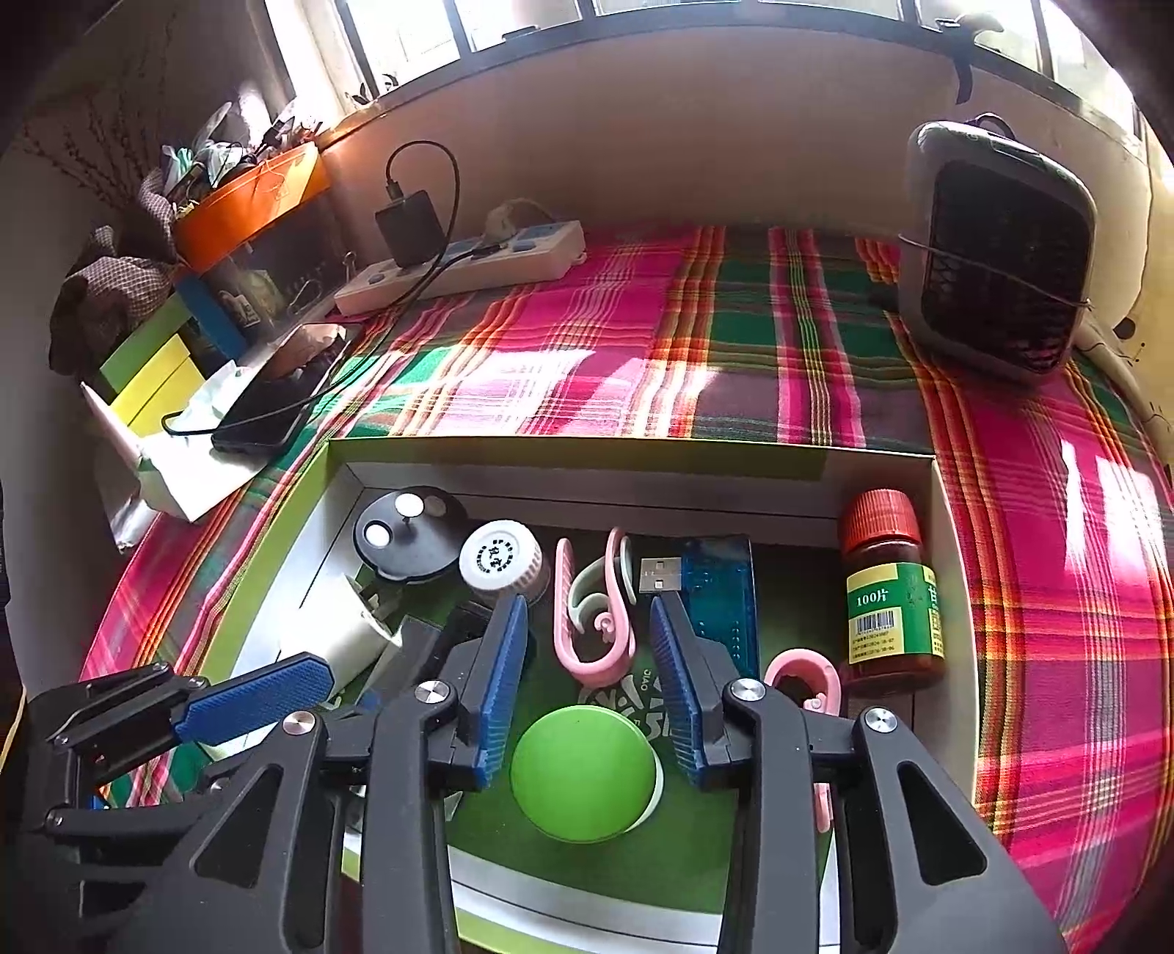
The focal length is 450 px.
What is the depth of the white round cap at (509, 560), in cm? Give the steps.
Physical size ≈ 2.9 cm
Edge pixels: (458, 564), (543, 559)
Size in the image = √((543 − 458)² + (564 − 559)²) = 85 px
Distance = focal length × physical size / size in the image = 450 × 2.9 / 85 = 15.4 cm
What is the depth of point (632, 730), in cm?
9.2
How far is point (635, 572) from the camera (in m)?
0.15
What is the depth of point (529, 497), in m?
0.17
